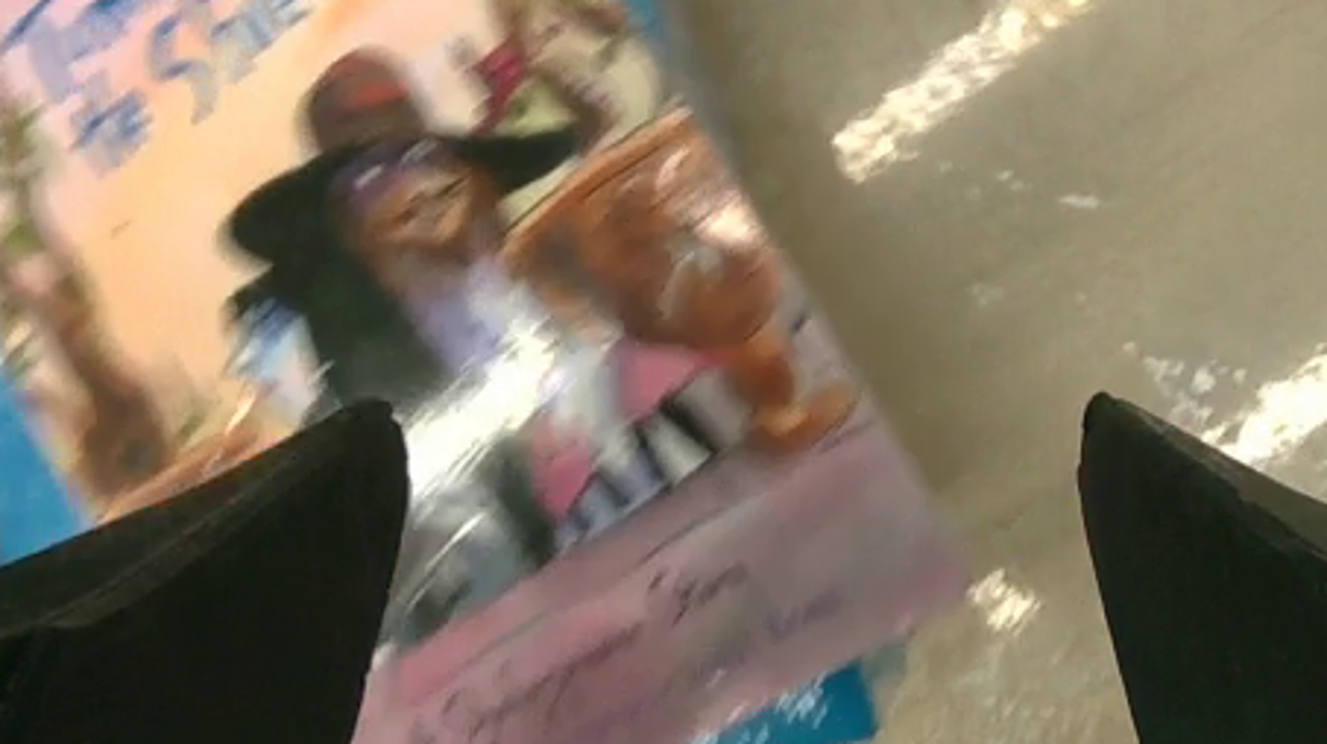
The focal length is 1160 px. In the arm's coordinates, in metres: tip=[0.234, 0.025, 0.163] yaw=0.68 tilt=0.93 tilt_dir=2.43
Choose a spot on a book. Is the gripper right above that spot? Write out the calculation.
Book: at (276, 109)
Spot straight below the gripper: (788, 413)
Error right in the picture ≈ -0.085 m
Error up in the picture ≈ 0.049 m
Picture right, in the arm's axes = (cos(yaw), sin(yaw)) = (cos(0.68), sin(0.68)) = (0.778, 0.629)
Picture up, in the arm's axes = (-sin(yaw), cos(yaw)) = (-0.629, 0.778)
Move = error right · picture right + error up · picture up = -0.085 · (0.778, 0.629) + 0.049 · (-0.629, 0.778) = (-0.097, -0.015) m
Target = tip + move = (0.234, 0.025) + (-0.097, -0.015) = (0.137, 0.010) m
Distance to move = √((-0.097)² + (-0.015)²) = 0.098 m
Lined up (within 0.02 m)? 0.098 ≥ 0.02, so no
